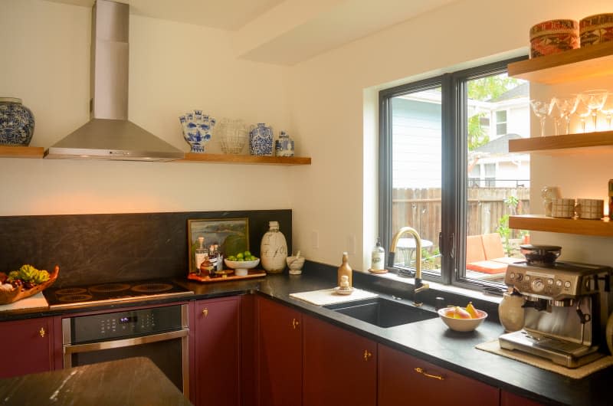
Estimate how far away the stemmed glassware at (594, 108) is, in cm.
178.1
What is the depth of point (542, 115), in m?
1.938
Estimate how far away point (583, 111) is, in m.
1.817
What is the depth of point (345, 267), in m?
2.955
